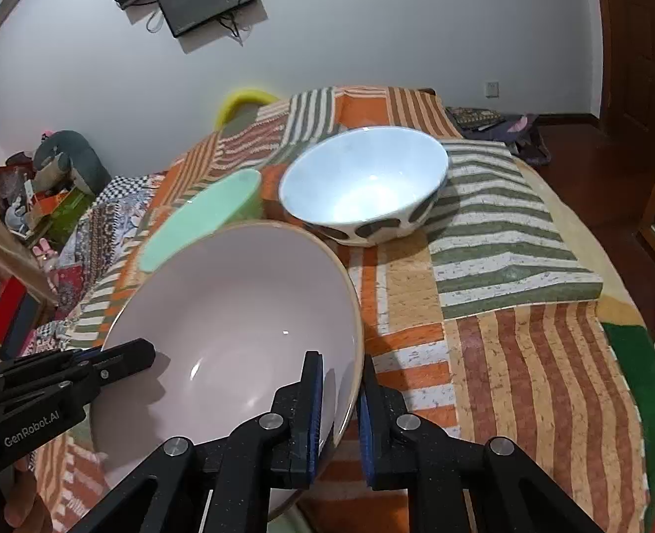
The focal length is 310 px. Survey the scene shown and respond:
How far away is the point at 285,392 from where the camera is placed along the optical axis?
0.305ft

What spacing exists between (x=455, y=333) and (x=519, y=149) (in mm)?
1339

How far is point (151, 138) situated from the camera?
1.339 metres

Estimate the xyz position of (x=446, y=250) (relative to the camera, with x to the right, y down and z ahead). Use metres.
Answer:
(0.087, -0.013, 0.214)

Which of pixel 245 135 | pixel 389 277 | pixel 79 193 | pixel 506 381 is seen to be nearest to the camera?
pixel 506 381

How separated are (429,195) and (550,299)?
10.9cm

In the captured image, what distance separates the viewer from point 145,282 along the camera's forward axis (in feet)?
0.558

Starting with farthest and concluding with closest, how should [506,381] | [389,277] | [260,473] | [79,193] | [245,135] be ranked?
[79,193] → [245,135] → [389,277] → [506,381] → [260,473]

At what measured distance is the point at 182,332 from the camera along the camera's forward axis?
175 mm

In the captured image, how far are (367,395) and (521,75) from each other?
6.198 ft

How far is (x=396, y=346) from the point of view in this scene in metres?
0.178

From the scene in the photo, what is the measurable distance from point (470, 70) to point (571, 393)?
5.420 ft

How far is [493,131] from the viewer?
1.083 metres

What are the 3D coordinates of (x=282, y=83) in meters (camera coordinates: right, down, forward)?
(-0.212, -0.871, 1.256)

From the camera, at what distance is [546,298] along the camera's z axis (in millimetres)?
159

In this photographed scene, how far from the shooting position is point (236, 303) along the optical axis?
17.6 cm

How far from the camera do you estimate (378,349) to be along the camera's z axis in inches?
7.14

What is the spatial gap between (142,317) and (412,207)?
192 millimetres

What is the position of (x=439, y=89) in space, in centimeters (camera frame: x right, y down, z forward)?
(56.4, -91.5, 130.8)

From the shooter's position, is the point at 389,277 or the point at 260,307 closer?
the point at 260,307

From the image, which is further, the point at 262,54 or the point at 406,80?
the point at 406,80

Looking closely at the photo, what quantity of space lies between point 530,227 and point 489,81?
157.8 cm

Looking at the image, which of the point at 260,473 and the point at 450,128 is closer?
the point at 260,473
